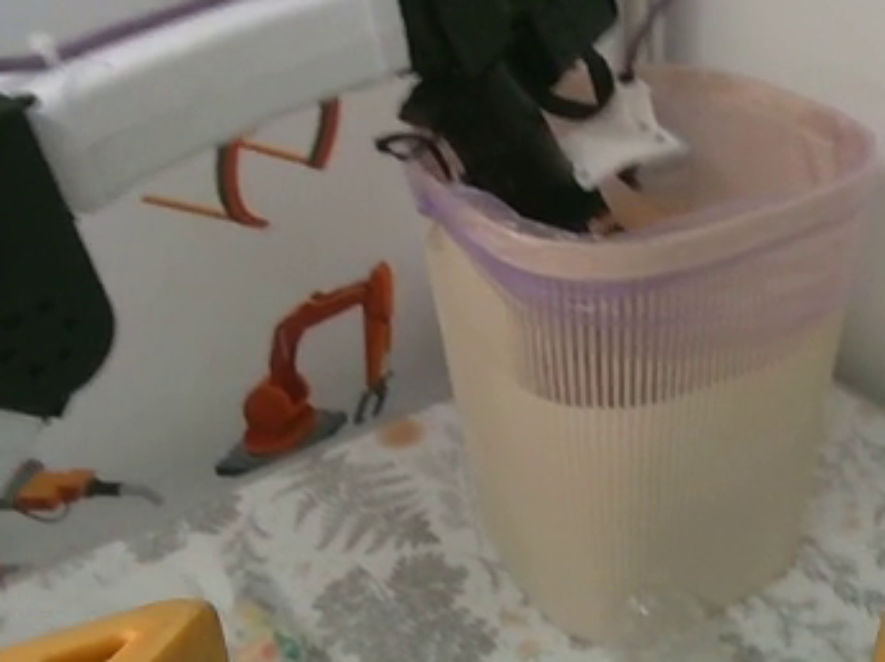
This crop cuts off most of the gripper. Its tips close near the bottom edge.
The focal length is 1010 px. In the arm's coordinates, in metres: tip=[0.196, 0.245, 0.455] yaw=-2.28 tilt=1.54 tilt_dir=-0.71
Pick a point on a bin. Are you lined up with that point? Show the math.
Bin: pixel (640, 371)
Going straight down, the gripper lands: below the image
Gap right in the image ≈ 0.042 m
Gap up in the image ≈ 0.376 m
Image right, in the arm's axes = (cos(yaw), sin(yaw)) = (cos(-2.28), sin(-2.28)) = (-0.651, -0.759)
Image up, in the arm's axes = (-sin(yaw), cos(yaw)) = (0.759, -0.651)
Move = gap right × image right + gap up × image up = 0.042 × (-0.651, -0.759) + 0.376 × (0.759, -0.651) = (0.258, -0.277) m
Goal = tip + move = (0.196, 0.245) + (0.258, -0.277) = (0.454, -0.032) m
Length of the move = √(0.258² + (-0.277)²) = 0.379 m
Lined up (within 0.02 m)? 0.379 ≥ 0.02, so no
